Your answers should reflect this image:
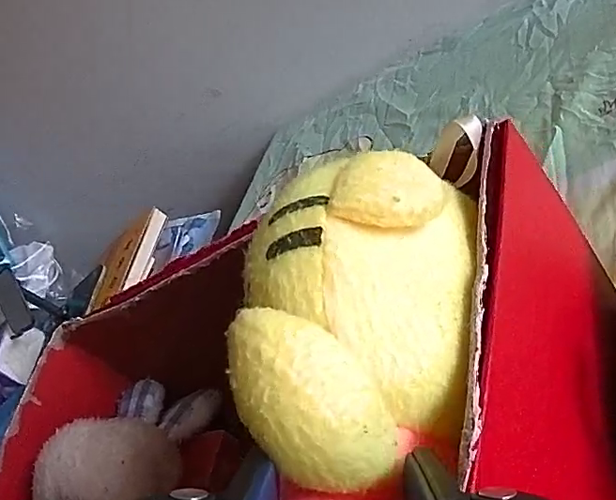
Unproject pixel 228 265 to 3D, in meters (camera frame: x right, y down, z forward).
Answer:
(-0.035, 0.007, 0.312)

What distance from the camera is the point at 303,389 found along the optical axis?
0.145 metres

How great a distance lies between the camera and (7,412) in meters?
0.773

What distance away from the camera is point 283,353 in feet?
0.489

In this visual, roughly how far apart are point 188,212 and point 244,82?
0.743ft

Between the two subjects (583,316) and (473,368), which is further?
(583,316)

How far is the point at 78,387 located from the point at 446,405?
29.0cm

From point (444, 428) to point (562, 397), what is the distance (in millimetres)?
54

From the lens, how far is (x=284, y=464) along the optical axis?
14.8 centimetres

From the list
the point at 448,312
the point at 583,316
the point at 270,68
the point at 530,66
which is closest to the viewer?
the point at 448,312

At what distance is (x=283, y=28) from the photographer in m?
0.691

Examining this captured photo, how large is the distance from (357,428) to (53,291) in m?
0.872

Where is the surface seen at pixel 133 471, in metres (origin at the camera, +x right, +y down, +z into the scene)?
(-0.083, 0.103, 0.310)

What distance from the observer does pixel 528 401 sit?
17.1 centimetres

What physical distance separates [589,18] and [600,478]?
408mm

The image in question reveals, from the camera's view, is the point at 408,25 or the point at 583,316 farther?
the point at 408,25

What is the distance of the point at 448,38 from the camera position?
2.097 ft

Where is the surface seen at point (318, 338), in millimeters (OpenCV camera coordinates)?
(2, 19, 152)

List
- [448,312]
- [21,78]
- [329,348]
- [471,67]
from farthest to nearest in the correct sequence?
[21,78] > [471,67] > [448,312] > [329,348]

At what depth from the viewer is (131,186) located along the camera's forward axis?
2.951 feet

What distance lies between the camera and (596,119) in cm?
40.4

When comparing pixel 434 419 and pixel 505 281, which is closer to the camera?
pixel 434 419

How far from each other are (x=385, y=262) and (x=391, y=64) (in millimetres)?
552
